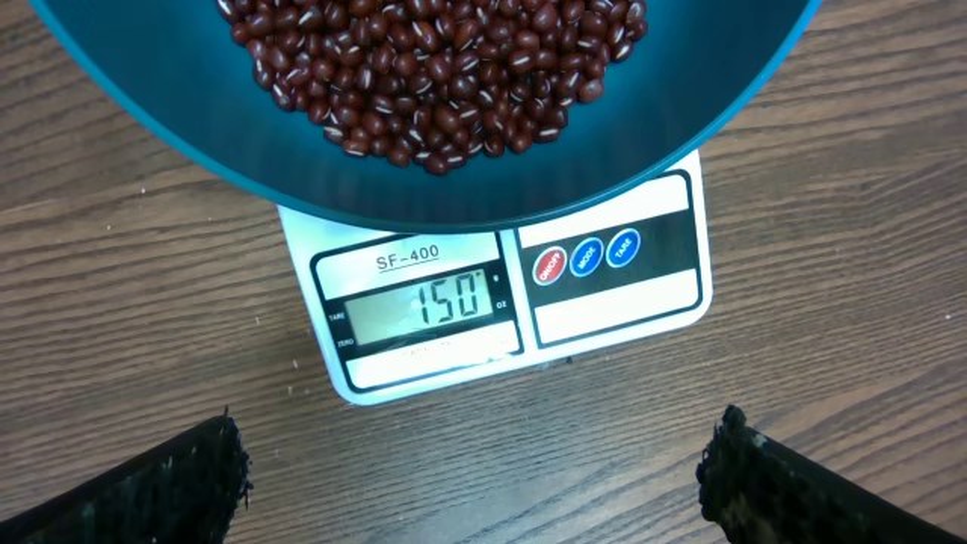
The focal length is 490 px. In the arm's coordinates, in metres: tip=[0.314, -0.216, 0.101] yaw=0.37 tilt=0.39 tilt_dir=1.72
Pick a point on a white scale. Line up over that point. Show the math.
White scale: pixel (444, 310)
Where the gripper would land: (461, 342)
Error right in the image ≈ -0.007 m
Error up in the image ≈ 0.013 m
Image right, in the arm's axes = (cos(yaw), sin(yaw)) = (cos(0.37), sin(0.37)) = (0.932, 0.362)
Image up, in the arm's axes = (-sin(yaw), cos(yaw)) = (-0.362, 0.932)
Move = error right * image right + error up * image up = -0.007 * (0.932, 0.362) + 0.013 * (-0.362, 0.932) = (-0.011, 0.010) m
Target = tip + move = (0.314, -0.216) + (-0.011, 0.010) = (0.303, -0.206) m
Distance to move = sqrt((-0.011)^2 + 0.010^2) = 0.015 m
Already lined up (within 0.02 m)? 0.015 < 0.02, so yes
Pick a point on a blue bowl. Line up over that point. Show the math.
Blue bowl: pixel (153, 47)
Where the gripper would land: (461, 342)
Error right in the image ≈ -0.072 m
Error up in the image ≈ 0.083 m
Image right, in the arm's axes = (cos(yaw), sin(yaw)) = (cos(0.37), sin(0.37)) = (0.932, 0.362)
Image up, in the arm's axes = (-sin(yaw), cos(yaw)) = (-0.362, 0.932)
Move = error right * image right + error up * image up = -0.072 * (0.932, 0.362) + 0.083 * (-0.362, 0.932) = (-0.097, 0.051) m
Target = tip + move = (0.314, -0.216) + (-0.097, 0.051) = (0.217, -0.165) m
Distance to move = sqrt((-0.097)^2 + 0.051^2) = 0.110 m
Already lined up (within 0.02 m)? 0.110 >= 0.02, so no
